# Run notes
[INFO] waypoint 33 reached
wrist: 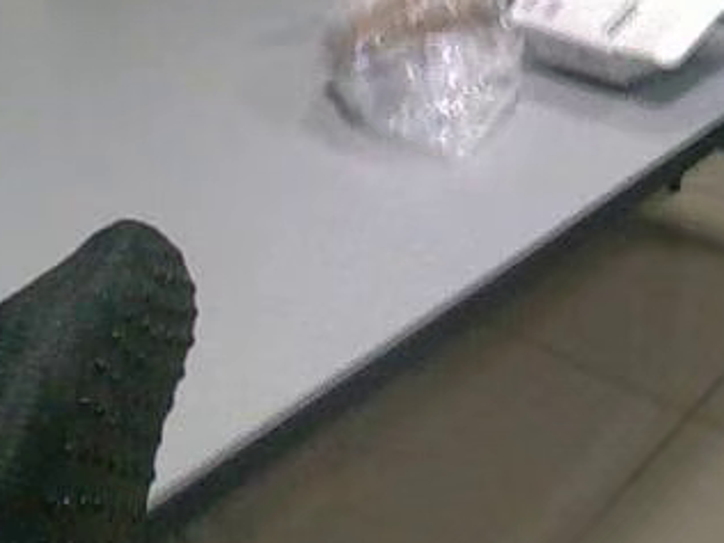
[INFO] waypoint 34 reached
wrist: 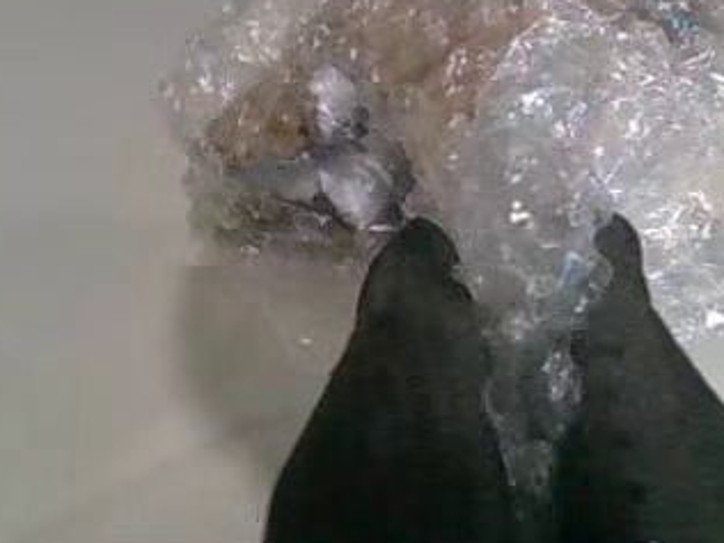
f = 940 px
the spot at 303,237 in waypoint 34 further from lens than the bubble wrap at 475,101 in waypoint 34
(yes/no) yes
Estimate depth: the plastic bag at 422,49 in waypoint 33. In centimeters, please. The photo places the plastic bag at 422,49 in waypoint 33 at a depth of 46.2 cm.
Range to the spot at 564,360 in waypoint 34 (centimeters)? The distance between the lens and the spot at 564,360 in waypoint 34 is 7.7 cm.
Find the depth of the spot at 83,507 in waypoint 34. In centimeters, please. Judging by eye, the spot at 83,507 in waypoint 34 is 18.9 cm from the camera.
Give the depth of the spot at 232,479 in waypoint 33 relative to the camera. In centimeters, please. The camera sees the spot at 232,479 in waypoint 33 at a depth of 28.5 cm.
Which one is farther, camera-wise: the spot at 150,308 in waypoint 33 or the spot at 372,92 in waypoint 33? Between the spot at 372,92 in waypoint 33 and the spot at 150,308 in waypoint 33, the one that lies farther from the camera is the spot at 372,92 in waypoint 33.
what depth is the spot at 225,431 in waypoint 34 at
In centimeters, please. The z-distance from the camera to the spot at 225,431 in waypoint 34 is 20.5 cm.
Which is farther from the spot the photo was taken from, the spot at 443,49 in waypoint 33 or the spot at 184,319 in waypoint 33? Checking the spot at 443,49 in waypoint 33 against the spot at 184,319 in waypoint 33, the farther from the camera turns out to be the spot at 443,49 in waypoint 33.
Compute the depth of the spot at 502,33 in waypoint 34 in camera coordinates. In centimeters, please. The spot at 502,33 in waypoint 34 sits 10.1 cm from the camera.
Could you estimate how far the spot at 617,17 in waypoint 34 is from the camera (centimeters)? The z-distance from the camera to the spot at 617,17 in waypoint 34 is 10.8 cm.
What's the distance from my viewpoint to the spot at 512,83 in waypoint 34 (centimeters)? The spot at 512,83 in waypoint 34 sits 9.6 cm from the camera.
